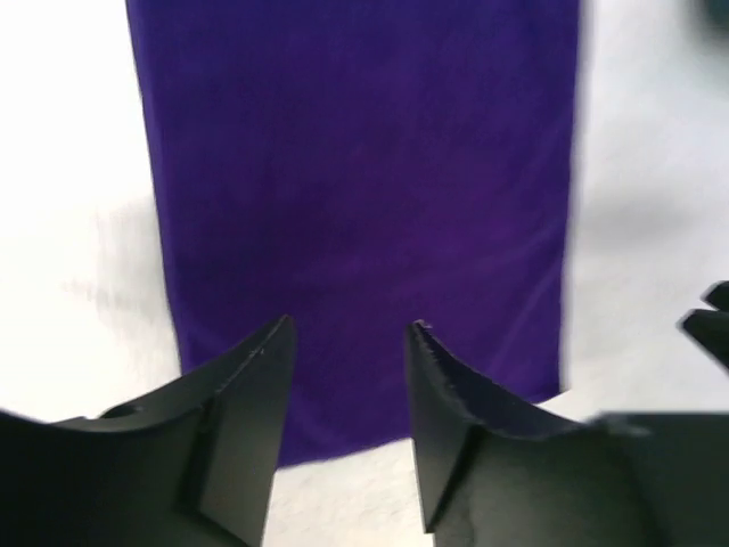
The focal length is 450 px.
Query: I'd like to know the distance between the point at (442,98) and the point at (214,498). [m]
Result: Roughly 0.262 m in a straight line.
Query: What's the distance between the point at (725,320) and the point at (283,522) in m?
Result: My estimate is 0.278 m.
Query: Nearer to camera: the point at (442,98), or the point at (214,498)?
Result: That would be the point at (214,498).
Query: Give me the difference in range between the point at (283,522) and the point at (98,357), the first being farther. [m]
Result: Looks like 0.063 m.
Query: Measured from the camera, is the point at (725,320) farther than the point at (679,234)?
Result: nope
